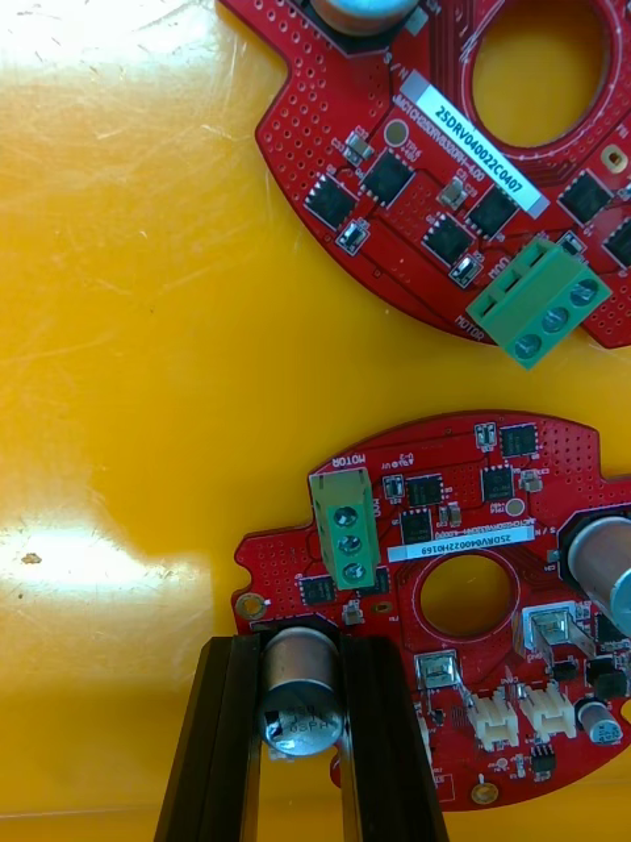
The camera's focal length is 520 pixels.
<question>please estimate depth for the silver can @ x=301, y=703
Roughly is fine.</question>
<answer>About 0.09 meters</answer>
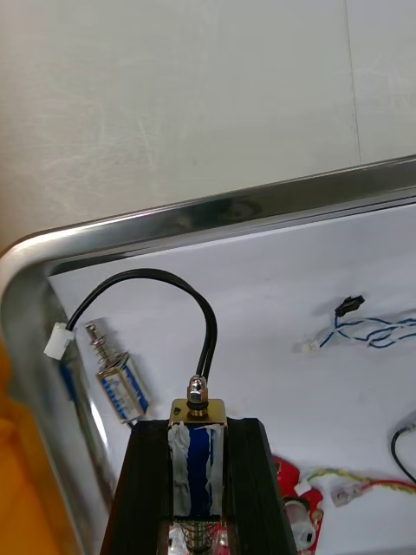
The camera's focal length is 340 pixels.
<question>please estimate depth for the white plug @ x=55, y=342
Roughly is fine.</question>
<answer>About 0.16 meters</answer>
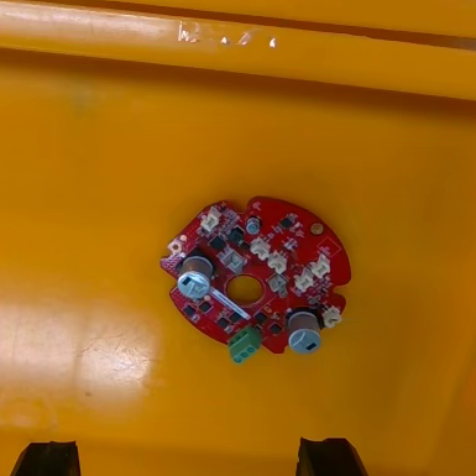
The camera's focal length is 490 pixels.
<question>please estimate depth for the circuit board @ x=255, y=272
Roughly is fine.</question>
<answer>About 0.24 meters</answer>
